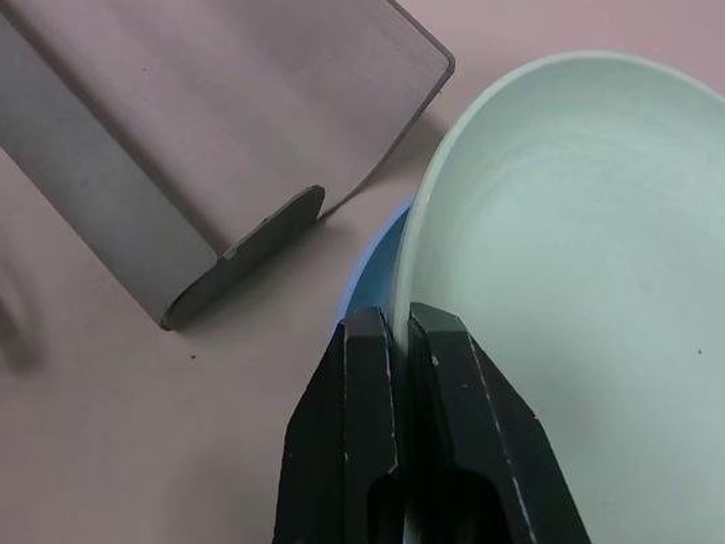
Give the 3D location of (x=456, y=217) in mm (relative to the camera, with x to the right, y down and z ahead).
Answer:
(22, -13, 125)

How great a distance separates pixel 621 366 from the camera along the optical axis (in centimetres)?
14.4

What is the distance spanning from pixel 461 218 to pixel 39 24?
14.8cm

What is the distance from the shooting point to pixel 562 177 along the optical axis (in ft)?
0.49

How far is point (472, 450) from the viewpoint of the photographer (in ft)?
0.21

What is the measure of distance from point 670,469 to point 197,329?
12.8 cm

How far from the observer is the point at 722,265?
0.17m

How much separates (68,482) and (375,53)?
0.16 metres

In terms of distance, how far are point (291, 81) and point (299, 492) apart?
0.15 meters

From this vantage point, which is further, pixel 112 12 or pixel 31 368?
pixel 112 12

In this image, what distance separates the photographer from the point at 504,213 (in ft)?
0.45

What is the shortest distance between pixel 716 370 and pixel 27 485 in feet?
0.60

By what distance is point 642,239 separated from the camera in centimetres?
16.0

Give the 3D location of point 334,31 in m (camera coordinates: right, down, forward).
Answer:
(-0.010, -0.083, 0.182)

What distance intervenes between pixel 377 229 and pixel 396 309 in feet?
0.26

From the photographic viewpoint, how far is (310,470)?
62 mm

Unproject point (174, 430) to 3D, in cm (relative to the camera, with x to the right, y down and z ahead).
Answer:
(-4.7, 4.0, 13.0)

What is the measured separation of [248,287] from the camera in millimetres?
151

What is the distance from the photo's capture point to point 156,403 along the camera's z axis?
0.13 m
